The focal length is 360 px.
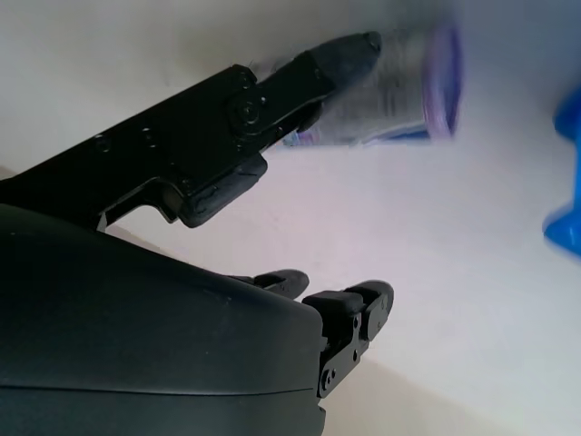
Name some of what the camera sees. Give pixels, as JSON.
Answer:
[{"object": "purple-capped tube", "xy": [408, 86]}]

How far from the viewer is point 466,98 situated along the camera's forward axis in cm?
17.7
